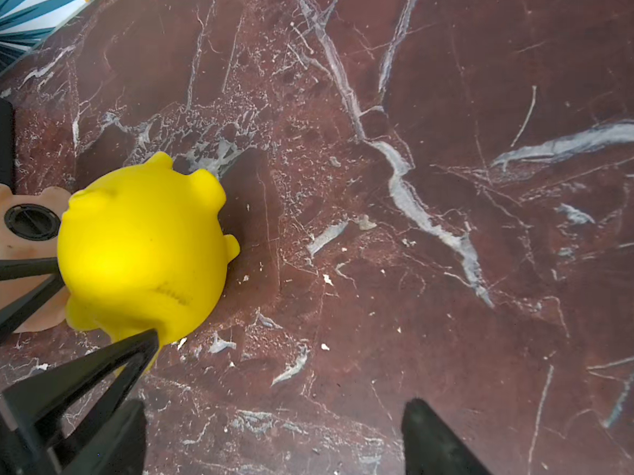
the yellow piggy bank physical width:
10 cm
